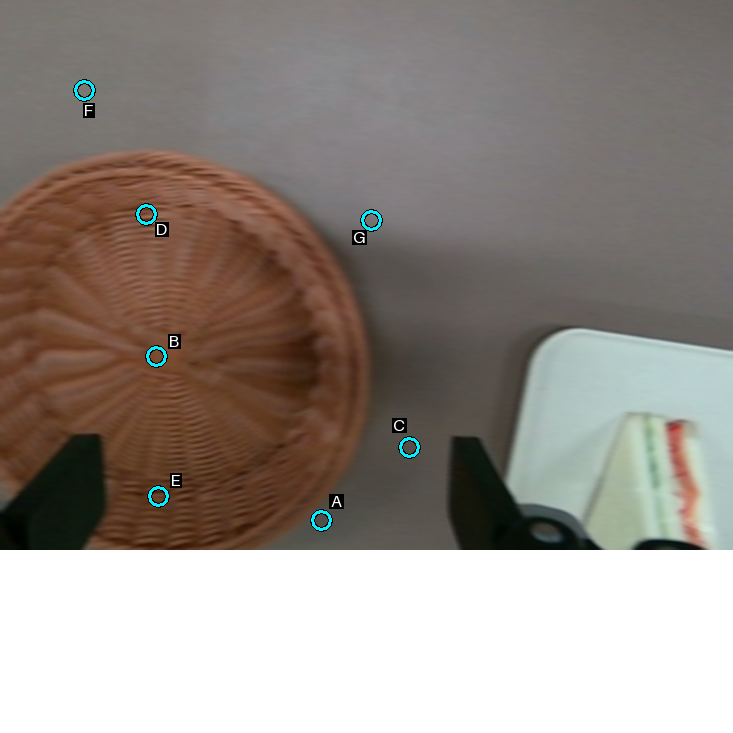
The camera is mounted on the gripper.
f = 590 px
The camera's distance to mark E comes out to 0.445 meters.
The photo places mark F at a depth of 0.409 meters.
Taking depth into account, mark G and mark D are 0.163 meters apart.
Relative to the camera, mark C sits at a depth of 0.458 meters.
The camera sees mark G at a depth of 0.426 meters.
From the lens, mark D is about 0.412 meters away.
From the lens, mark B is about 0.432 meters away.
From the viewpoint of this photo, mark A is 0.469 meters away.
